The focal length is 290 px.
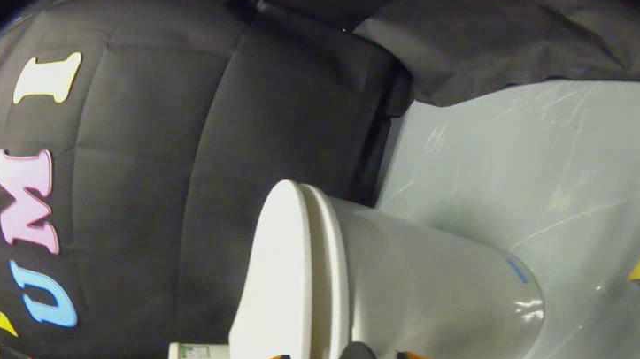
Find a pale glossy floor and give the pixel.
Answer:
[594,173]

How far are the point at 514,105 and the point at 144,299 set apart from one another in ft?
3.852

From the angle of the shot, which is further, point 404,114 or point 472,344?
point 404,114

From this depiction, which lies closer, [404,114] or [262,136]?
[262,136]

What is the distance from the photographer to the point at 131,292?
27.90 inches

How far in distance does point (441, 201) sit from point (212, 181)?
1.844ft

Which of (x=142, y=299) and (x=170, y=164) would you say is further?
(x=142, y=299)

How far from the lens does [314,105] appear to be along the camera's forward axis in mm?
716

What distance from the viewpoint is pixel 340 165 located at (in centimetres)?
78.5

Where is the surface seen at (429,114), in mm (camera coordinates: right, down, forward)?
(295, -220, 754)

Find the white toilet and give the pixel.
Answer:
(425, 289)

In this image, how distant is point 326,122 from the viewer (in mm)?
737

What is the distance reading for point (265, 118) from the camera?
0.690 m

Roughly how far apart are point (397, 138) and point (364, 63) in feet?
0.933

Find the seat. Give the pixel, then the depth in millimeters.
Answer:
(329,278), 219 millimeters

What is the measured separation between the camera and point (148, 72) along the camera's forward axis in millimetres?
572

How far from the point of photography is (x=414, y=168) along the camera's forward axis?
2.512 ft

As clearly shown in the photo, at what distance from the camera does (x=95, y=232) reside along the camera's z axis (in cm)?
63.4

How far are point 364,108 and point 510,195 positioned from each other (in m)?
0.448

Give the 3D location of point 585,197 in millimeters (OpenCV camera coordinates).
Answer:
(440, 2, 336)
